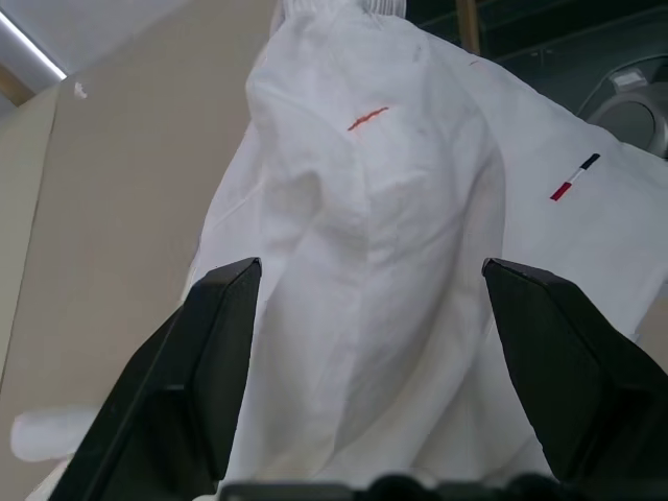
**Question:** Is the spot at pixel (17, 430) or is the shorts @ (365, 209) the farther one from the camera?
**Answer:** The spot at pixel (17, 430).

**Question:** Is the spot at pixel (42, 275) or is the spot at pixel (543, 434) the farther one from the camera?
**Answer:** The spot at pixel (42, 275).

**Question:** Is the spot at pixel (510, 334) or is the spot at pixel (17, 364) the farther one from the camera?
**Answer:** The spot at pixel (17, 364).

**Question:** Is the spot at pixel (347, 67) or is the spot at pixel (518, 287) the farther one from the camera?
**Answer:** The spot at pixel (347, 67).

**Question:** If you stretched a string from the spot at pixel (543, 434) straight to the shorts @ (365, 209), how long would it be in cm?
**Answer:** 5.7 cm.

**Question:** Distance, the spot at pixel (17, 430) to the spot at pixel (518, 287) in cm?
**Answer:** 27.9 cm.

